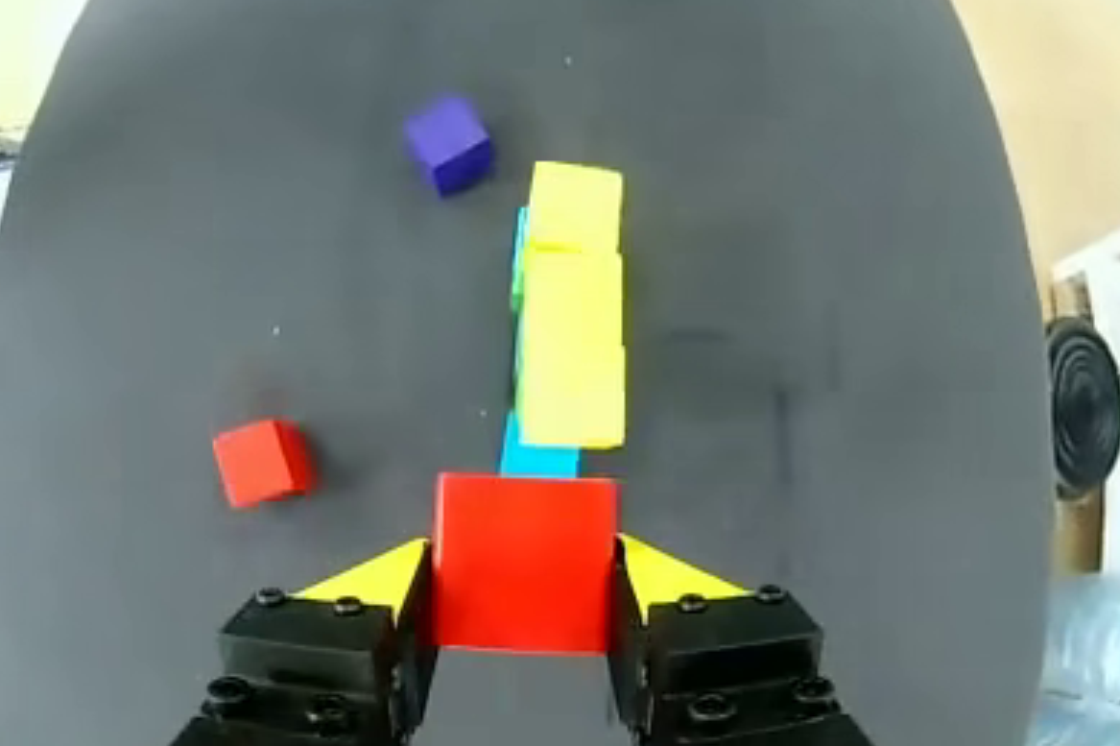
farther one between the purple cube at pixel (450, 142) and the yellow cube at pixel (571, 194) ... purple cube
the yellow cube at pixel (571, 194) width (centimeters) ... 2.9
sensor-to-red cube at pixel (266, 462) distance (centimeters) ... 22.5
